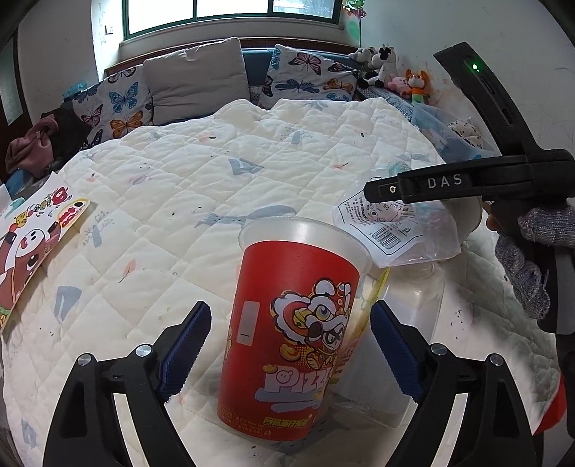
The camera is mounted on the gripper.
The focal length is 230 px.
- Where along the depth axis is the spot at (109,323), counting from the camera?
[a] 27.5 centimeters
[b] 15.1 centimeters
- [b] 15.1 centimeters
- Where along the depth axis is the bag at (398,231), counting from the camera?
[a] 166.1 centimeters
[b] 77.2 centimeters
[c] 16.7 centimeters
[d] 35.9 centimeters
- [c] 16.7 centimeters
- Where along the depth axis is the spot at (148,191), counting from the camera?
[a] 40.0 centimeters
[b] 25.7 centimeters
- [b] 25.7 centimeters
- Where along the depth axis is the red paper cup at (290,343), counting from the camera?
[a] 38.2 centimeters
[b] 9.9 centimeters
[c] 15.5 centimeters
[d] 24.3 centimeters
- [b] 9.9 centimeters
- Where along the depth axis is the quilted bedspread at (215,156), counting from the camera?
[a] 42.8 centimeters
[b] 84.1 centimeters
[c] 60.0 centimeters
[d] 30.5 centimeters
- [d] 30.5 centimeters
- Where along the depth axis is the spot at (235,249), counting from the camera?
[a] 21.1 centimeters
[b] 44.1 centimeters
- [a] 21.1 centimeters
